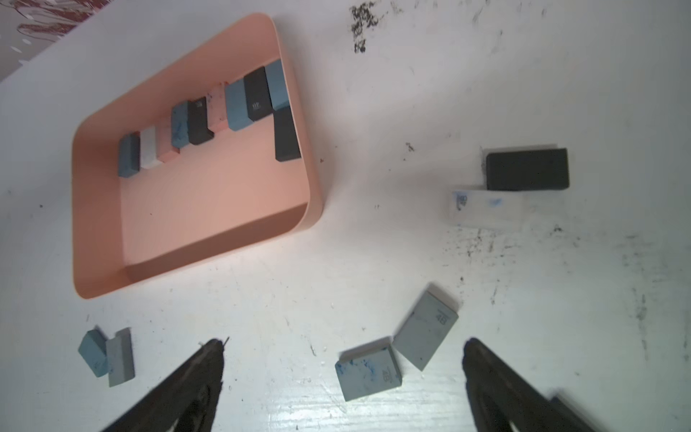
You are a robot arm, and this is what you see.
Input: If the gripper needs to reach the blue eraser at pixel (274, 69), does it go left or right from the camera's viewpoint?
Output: left
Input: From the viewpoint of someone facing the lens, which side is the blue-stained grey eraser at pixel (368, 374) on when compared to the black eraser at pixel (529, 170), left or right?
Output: right
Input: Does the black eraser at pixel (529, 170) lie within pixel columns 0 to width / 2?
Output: no
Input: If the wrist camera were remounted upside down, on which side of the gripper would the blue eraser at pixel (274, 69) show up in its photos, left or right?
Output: right
